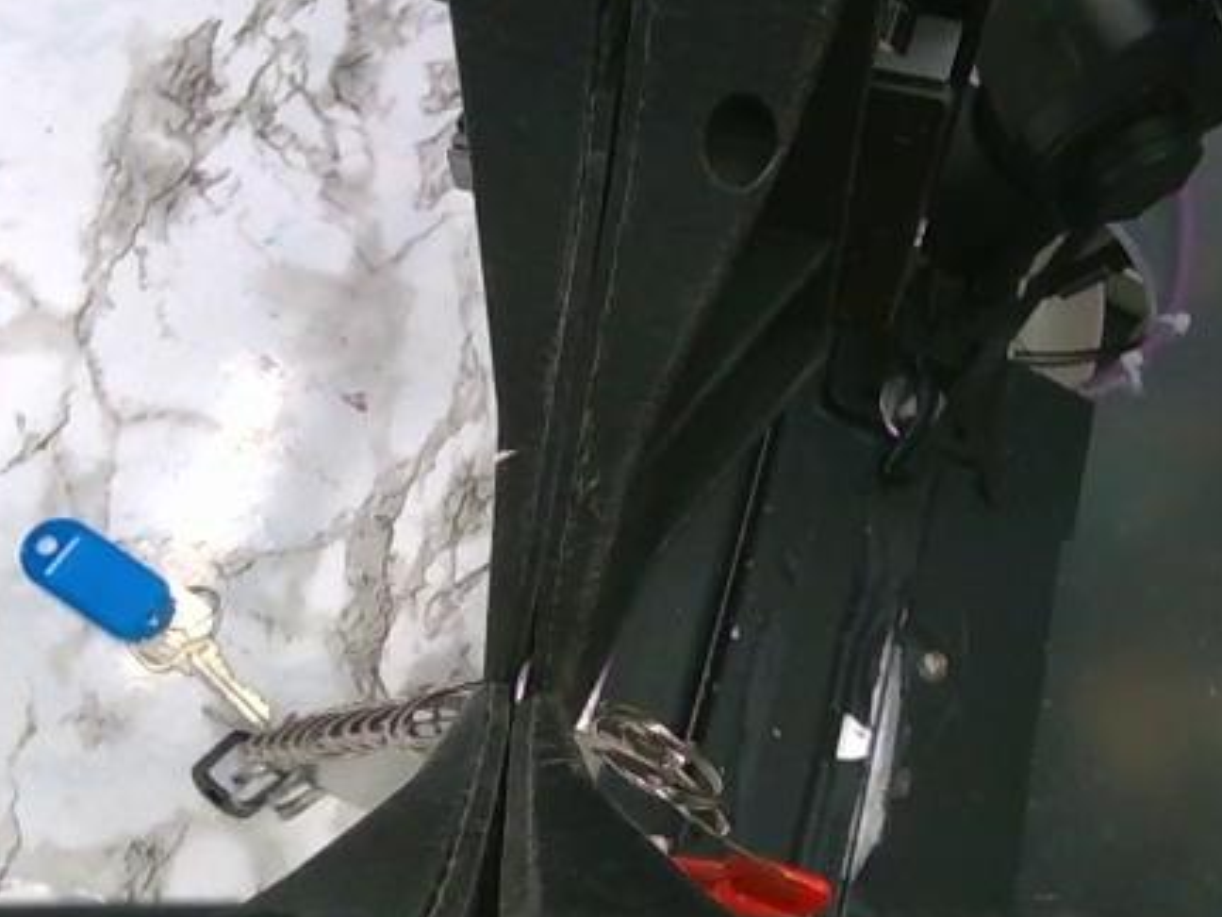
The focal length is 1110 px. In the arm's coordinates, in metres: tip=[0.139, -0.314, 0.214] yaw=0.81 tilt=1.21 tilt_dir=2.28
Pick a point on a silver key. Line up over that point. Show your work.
Silver key: pixel (188, 646)
Going straight down, the gripper lands at: (366, 843)
Gap right in the image: about -0.057 m
Gap up in the image: about 0.056 m
Image right, in the arm's axes = (cos(yaw), sin(yaw)) = (cos(0.81), sin(0.81)) = (0.689, 0.724)
Image up, in the arm's axes = (-sin(yaw), cos(yaw)) = (-0.724, 0.689)
Move = gap right * image right + gap up * image up = -0.057 * (0.689, 0.724) + 0.056 * (-0.724, 0.689) = (-0.080, -0.003) m
New position = tip + move = (0.139, -0.314) + (-0.080, -0.003) = (0.059, -0.317) m
Length of the move = sqrt((-0.080)^2 + (-0.003)^2) = 0.080 m
Already lined up (within 0.02 m)? 0.080 >= 0.02, so no
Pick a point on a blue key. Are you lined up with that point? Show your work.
Blue key: pixel (86, 570)
Going straight down, the gripper lands at: (366, 843)
Gap right in the image: about -0.088 m
Gap up in the image: about 0.076 m
Image right, in the arm's axes = (cos(yaw), sin(yaw)) = (cos(0.81), sin(0.81)) = (0.689, 0.724)
Image up, in the arm's axes = (-sin(yaw), cos(yaw)) = (-0.724, 0.689)
Move = gap right * image right + gap up * image up = -0.088 * (0.689, 0.724) + 0.076 * (-0.724, 0.689) = (-0.116, -0.011) m
New position = tip + move = (0.139, -0.314) + (-0.116, -0.011) = (0.023, -0.325) m
Length of the move = sqrt((-0.116)^2 + (-0.011)^2) = 0.117 m
Lined up (within 0.02 m)? 0.117 >= 0.02, so no
